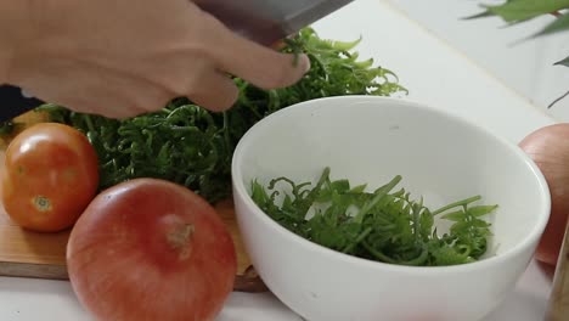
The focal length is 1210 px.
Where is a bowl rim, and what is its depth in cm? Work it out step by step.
Pixel: (372, 263)
Opposite edges: (231, 165), (550, 209)
Apparent span = √((550 - 231)² + (209 - 165)²) = 322 px
Physical span ≈ 15.0 cm
Distance from the camera = focal length · physical span / apparent span = 1210 · 15.0 / 322 = 56.4 cm
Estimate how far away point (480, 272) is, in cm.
53.8
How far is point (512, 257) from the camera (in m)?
0.54
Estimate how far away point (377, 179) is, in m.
0.65
